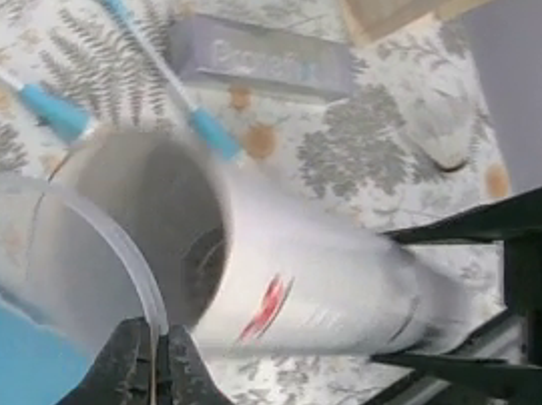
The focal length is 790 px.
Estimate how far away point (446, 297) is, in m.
0.441
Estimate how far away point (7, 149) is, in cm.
51.7
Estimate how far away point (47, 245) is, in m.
0.171
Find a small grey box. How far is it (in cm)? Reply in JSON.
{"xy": [213, 49], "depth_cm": 57.8}
